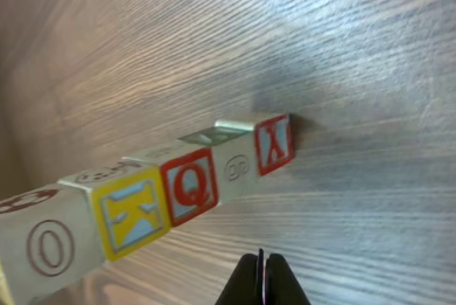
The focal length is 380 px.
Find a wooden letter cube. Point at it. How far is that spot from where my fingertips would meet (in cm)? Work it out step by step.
Where the fingertips would meet: pixel (262, 271), depth ≈ 9.5 cm
Wooden letter cube: pixel (35, 237), depth ≈ 11.9 cm
Forward = object depth - fingertip depth = 11.9 - 9.5 = 2.4 cm
Right of the fingertips ≈ -7.2 cm
Down from the fingertips ≈ -0.1 cm
Total distance = sqrt(forward^2 + right^2 + down^2) = sqrt(2.4^2 + (-7.2)^2 + (-0.1)^2) = 7.6 cm
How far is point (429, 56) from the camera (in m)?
0.16
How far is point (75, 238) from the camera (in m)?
0.13
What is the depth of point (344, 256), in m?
0.22
